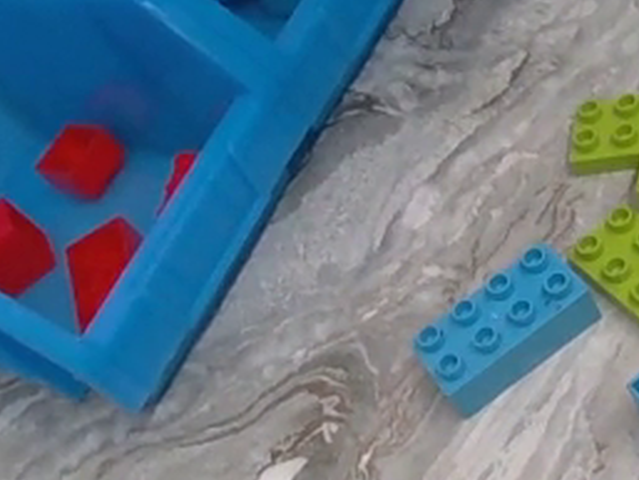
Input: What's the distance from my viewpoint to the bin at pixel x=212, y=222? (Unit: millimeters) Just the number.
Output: 424
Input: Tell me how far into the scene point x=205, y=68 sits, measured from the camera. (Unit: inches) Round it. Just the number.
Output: 17
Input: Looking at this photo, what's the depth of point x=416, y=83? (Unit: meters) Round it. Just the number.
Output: 0.48
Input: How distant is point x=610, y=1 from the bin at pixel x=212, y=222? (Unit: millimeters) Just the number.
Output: 208
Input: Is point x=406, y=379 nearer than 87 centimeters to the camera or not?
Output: yes
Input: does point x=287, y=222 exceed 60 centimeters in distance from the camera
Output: no
